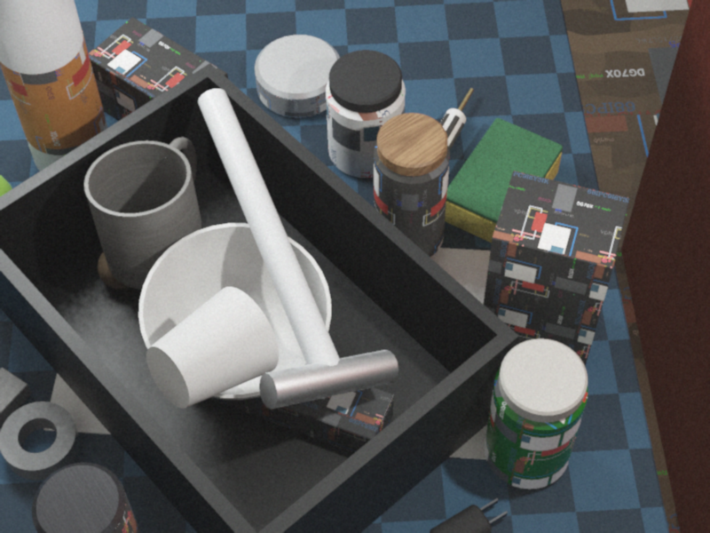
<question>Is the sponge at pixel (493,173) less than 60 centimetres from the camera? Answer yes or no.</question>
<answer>No.</answer>
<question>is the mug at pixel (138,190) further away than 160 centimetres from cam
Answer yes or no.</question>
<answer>No.</answer>
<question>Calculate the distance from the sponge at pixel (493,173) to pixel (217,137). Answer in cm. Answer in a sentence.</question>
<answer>The actual distance between the sponge at pixel (493,173) and pixel (217,137) is close to 26.4 centimetres.</answer>
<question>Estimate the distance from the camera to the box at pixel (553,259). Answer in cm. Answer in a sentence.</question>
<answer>The box at pixel (553,259) sits 95.8 centimetres from the camera.</answer>
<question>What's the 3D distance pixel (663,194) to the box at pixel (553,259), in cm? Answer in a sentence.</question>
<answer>The vector from pixel (663,194) to the box at pixel (553,259) has a length of 76.3 centimetres.</answer>
